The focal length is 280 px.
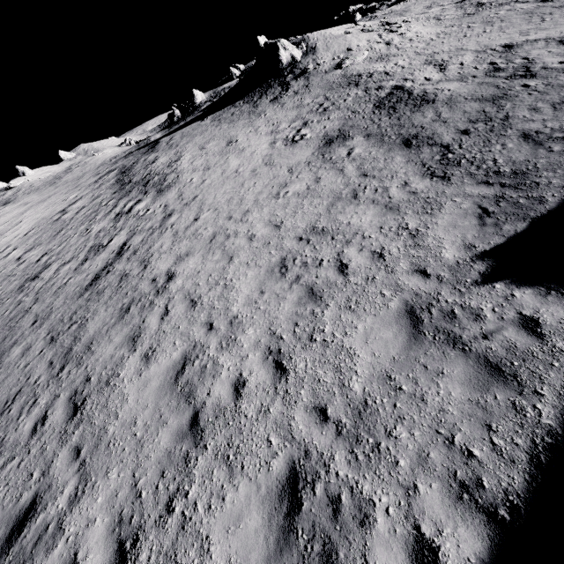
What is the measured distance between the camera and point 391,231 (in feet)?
27.5

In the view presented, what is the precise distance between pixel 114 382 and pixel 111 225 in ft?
39.0

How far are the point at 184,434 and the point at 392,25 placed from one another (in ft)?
118

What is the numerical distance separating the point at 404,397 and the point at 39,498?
7905 millimetres

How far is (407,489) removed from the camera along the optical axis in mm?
4113

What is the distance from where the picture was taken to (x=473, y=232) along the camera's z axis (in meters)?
7.32

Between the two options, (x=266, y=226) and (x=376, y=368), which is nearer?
(x=376, y=368)

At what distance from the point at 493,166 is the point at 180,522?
1212 cm

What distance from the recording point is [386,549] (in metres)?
3.73

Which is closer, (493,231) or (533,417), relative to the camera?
(533,417)

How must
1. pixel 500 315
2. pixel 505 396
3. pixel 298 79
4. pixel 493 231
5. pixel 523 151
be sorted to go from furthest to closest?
pixel 298 79
pixel 523 151
pixel 493 231
pixel 500 315
pixel 505 396

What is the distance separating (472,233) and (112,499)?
1008cm

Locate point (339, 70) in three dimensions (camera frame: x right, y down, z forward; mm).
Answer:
(4756, -17462, 23234)

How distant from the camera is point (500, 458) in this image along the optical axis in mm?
3971

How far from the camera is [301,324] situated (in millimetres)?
7035

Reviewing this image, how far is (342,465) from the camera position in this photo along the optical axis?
4645 mm

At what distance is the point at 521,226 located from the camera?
22.5 feet

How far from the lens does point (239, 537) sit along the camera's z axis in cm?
441

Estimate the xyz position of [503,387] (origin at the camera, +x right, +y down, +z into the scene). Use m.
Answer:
(3.60, 1.71, 4.58)

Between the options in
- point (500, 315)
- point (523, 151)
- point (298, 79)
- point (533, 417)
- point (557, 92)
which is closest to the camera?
point (533, 417)

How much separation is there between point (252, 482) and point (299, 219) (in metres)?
8.12

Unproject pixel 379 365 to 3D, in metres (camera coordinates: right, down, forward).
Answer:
(1.95, 1.67, 5.66)

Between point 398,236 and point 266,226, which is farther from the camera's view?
point 266,226
